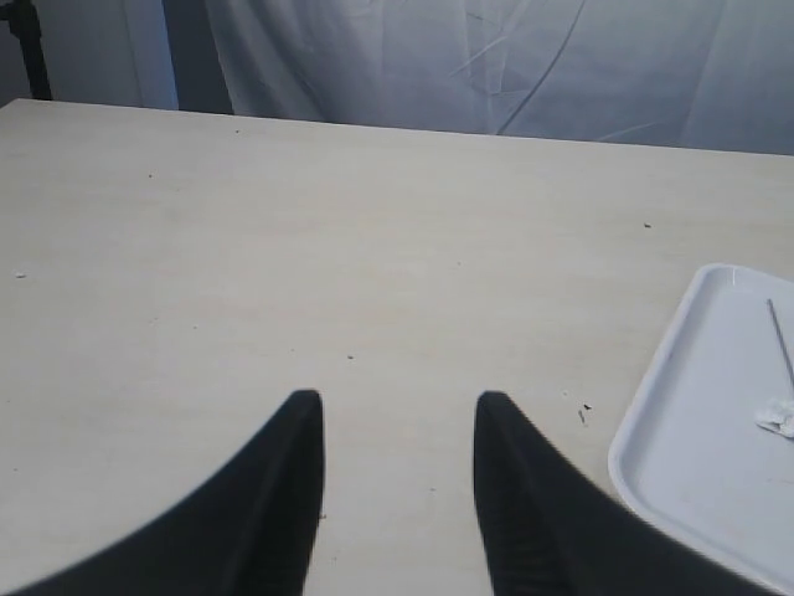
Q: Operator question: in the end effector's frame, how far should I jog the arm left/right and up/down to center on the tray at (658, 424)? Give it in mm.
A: 135 mm to the right / 115 mm down
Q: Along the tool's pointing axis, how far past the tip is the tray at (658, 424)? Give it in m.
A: 0.170 m
